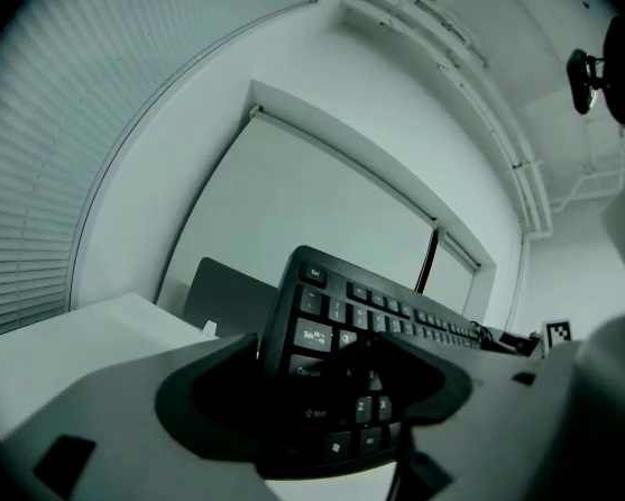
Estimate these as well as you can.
* **depth at point (337, 174):** 739 millimetres.
* **estimated 3D distance, point (300, 309) to point (189, 278):** 717 millimetres.
* **lens-to-point (300, 309) distance:** 102 millimetres.
* **point (232, 147) depth:** 622 millimetres.
* **camera-to-point (465, 147) distance:** 716 millimetres.
* **point (189, 278) depth (from camera):** 610 millimetres.
